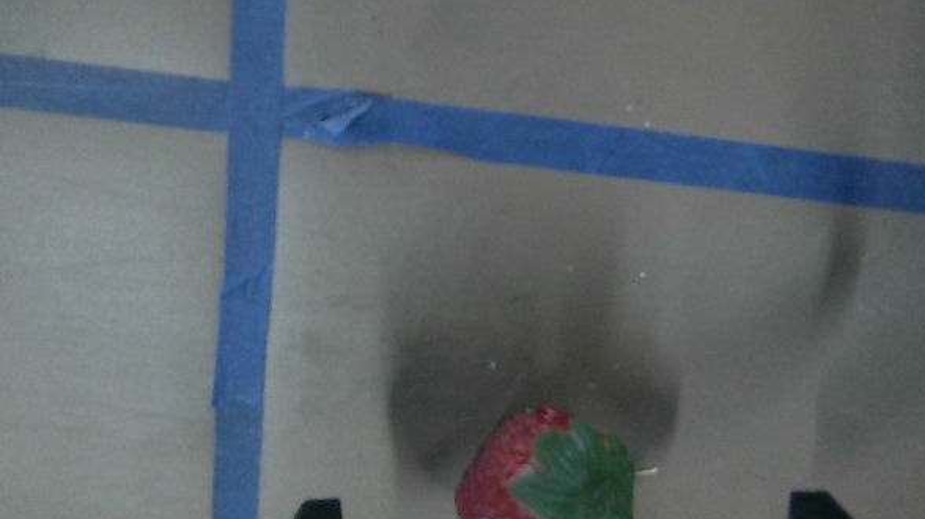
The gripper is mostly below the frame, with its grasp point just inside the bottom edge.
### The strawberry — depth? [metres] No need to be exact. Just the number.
0.13

